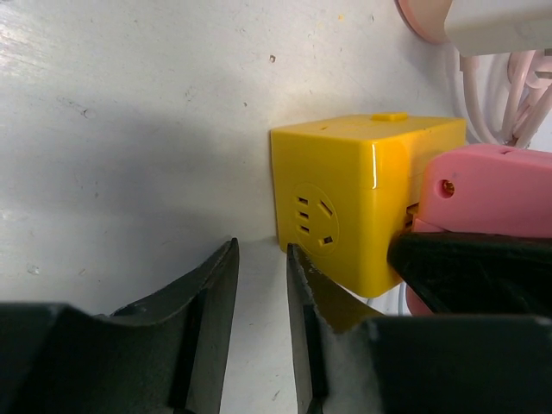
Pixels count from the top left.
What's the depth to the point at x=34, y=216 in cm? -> It's about 10.6 cm away.
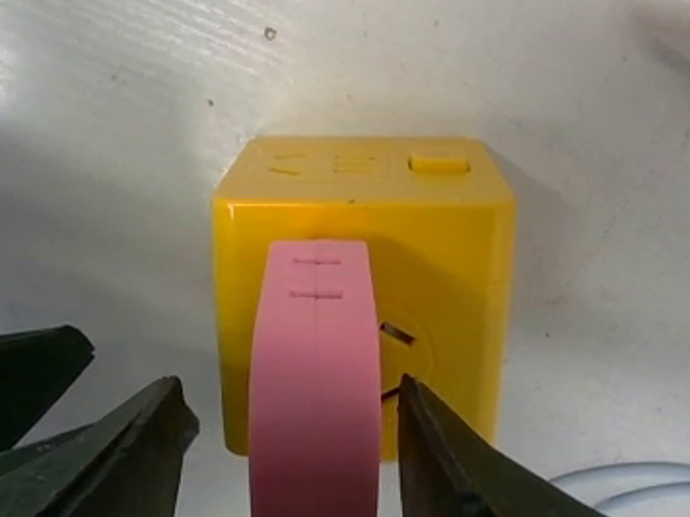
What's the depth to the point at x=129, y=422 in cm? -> It's about 11.5 cm away.
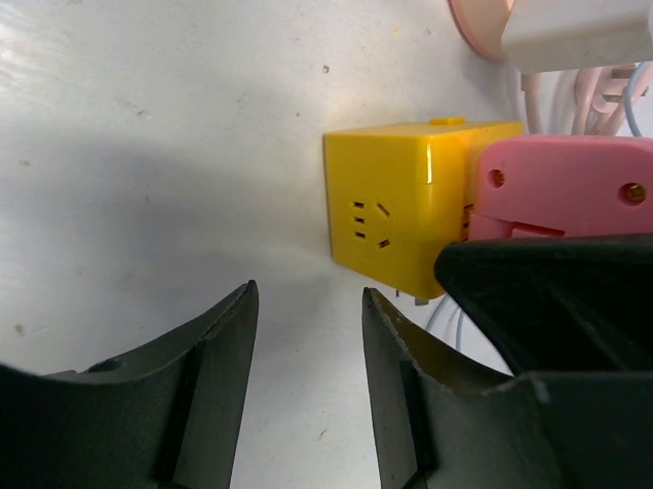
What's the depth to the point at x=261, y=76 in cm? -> It's about 14.9 cm away.
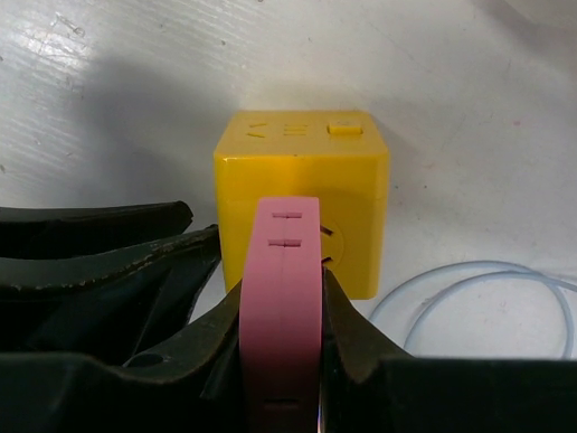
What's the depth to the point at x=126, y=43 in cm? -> It's about 18.3 cm away.
